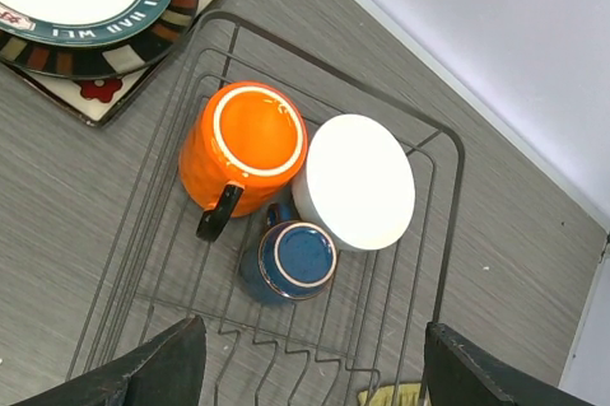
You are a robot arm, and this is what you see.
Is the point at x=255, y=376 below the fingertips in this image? Yes.
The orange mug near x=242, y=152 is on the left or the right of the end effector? My answer: left.
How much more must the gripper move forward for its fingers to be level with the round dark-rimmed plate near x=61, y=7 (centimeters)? About 34.4 centimeters along the axis.
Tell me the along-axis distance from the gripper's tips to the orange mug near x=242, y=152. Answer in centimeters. Around 21.6 centimeters forward.
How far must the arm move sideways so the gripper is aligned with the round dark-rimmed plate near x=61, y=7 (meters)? Just about 0.213 meters left.
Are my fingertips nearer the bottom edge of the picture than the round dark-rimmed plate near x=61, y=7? Yes.
